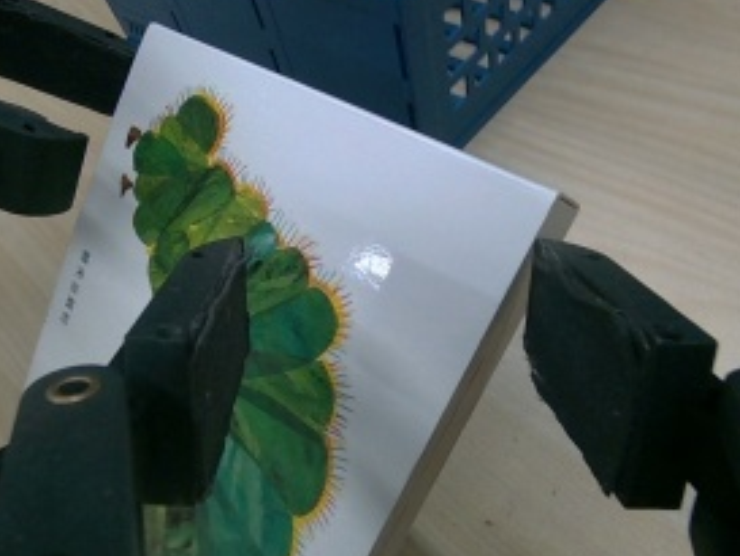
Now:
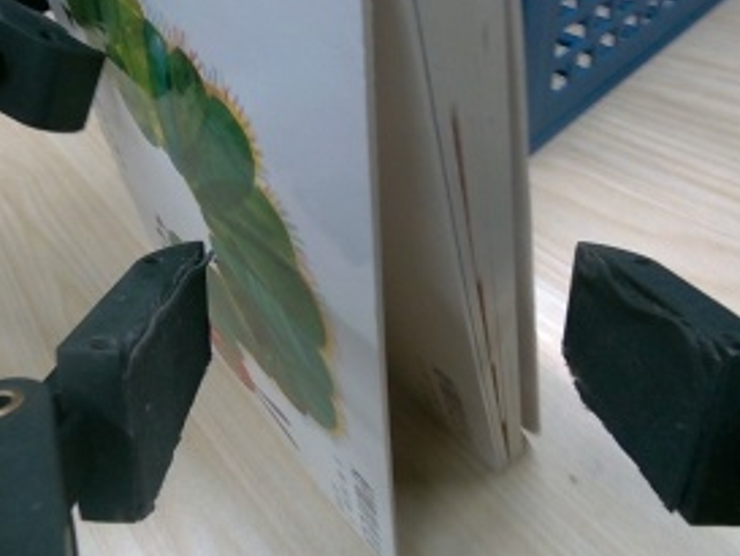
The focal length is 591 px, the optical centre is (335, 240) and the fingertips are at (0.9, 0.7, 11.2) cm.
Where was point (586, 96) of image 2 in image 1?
[490, 102]
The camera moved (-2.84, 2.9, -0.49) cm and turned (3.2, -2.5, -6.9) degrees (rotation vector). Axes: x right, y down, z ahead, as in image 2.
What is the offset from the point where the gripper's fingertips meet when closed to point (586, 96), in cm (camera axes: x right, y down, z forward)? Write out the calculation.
Same point in image 1: (490, 102)
Lens distortion: small
With the camera's turn undone = (490, 102) rotated by (-3.2, 2.5, 6.9) degrees = (530, 156)
Shift in y = 156 - 96 = 60 px
Pixels from centre = 156 - 240 = -84 px
Depth = (focal length * move down - pixels from centre * move ahead) / shift = (591 * 2.9 - (-84) * (-0.49)) / 60 = (1713.9 - 41.16) / 60 = 1672.74 / 60 = 27.9 cm
Right of the camera = (x - centre x) * depth / focal length = (586 - 335) * 27.9 / 591 = 11.8 cm
Down from the camera = (y - centre y) * depth / focal length = (96 - 240) * 27.9 / 591 = -6.8 cm
Offset = (right, down, depth) - fingertips = (11.8, -6.8, 27.9) - (0.9, 0.7, 11.2) = (10.9, -7.5, 16.7) cm
Would the fingertips close on that exact spot? no
